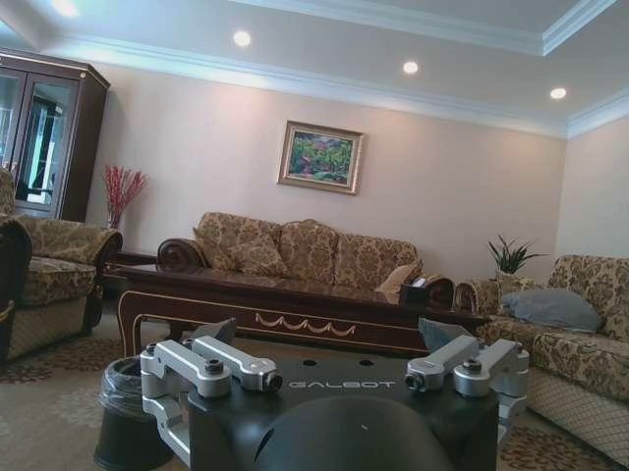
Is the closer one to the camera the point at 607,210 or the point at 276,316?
the point at 276,316

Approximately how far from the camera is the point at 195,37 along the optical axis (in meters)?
3.503

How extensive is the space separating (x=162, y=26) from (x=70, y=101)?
3.421 feet

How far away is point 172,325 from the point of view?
2.341m

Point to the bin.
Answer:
(133, 413)

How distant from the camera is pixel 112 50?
375.9cm

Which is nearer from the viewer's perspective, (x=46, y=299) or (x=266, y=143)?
(x=46, y=299)

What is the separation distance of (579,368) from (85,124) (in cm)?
399.4

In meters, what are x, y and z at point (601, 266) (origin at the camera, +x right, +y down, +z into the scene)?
(1.855, 0.181, 2.422)

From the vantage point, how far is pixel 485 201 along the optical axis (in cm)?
395.6

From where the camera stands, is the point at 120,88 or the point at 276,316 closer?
the point at 276,316

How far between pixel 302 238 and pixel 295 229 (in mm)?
119

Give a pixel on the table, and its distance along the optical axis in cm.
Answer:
(296,305), 173.1 cm

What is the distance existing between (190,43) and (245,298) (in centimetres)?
296.1

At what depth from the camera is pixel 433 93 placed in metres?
3.923

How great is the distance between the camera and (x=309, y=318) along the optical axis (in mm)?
1737

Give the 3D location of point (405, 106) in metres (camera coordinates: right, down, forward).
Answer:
(0.982, -1.358, 3.953)

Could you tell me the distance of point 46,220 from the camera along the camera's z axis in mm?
2289

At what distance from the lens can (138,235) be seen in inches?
146.64
